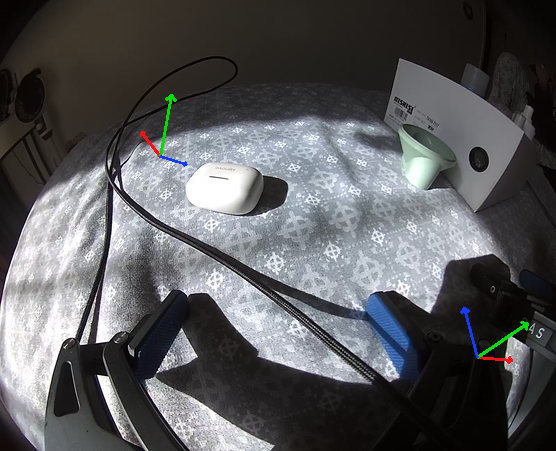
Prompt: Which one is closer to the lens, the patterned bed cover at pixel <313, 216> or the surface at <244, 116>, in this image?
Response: The patterned bed cover at pixel <313, 216>.

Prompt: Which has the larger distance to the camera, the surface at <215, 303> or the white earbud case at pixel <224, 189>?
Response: The white earbud case at pixel <224, 189>.

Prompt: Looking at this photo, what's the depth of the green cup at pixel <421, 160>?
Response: Around 5.7 inches.

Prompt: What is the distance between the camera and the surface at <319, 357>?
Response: Around 3.5 inches.

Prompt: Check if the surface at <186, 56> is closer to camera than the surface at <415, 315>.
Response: No.

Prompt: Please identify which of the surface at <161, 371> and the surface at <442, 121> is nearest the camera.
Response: The surface at <161, 371>.

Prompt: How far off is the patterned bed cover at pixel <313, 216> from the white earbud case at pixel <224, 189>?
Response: Around 2.3 inches.

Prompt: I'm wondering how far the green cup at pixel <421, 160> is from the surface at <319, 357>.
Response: Around 6.6 inches.

